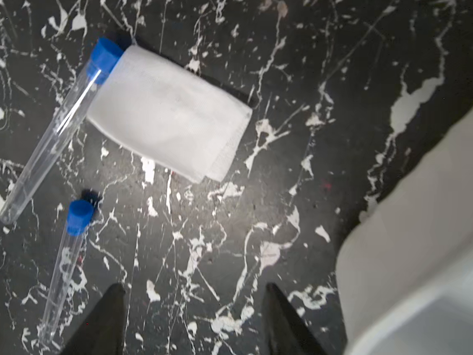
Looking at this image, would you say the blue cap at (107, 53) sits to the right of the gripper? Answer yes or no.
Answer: no
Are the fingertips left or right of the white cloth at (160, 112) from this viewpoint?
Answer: right
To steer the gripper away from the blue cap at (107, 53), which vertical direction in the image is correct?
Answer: down
